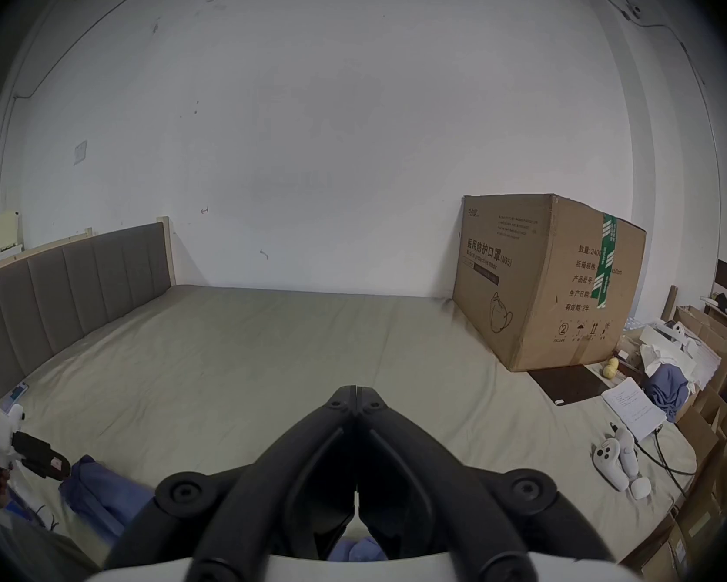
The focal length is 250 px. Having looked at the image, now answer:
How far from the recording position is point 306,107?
35.32 inches

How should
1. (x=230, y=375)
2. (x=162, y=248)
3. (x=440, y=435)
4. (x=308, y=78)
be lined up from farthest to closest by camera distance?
(x=162, y=248) > (x=308, y=78) > (x=230, y=375) > (x=440, y=435)

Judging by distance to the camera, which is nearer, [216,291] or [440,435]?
[440,435]

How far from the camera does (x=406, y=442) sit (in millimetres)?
69

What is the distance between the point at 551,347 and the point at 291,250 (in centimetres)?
110.4

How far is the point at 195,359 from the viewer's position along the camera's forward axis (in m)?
0.566

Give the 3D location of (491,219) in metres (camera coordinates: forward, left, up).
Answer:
(0.790, -0.462, 0.254)

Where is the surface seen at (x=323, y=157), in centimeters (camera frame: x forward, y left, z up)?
(98.3, 17.4, 59.1)

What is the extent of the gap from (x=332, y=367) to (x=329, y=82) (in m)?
1.168

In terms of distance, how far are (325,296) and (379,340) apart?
1.391 ft

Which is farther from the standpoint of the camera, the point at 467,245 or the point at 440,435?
the point at 467,245

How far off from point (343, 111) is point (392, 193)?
439mm

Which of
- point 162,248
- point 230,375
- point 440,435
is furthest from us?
point 162,248

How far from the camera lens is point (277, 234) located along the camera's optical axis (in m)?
1.094

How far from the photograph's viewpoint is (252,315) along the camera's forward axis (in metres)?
0.868

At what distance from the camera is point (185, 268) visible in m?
1.135

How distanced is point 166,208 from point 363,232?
108.8 centimetres

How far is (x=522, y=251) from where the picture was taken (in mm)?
608

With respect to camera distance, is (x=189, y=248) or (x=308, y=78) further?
(x=189, y=248)

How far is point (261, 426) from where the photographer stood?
16.10 inches

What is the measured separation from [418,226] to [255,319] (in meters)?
0.801

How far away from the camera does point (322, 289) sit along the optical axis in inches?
46.61

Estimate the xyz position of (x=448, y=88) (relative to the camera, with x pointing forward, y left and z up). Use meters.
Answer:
(0.856, -0.408, 0.940)
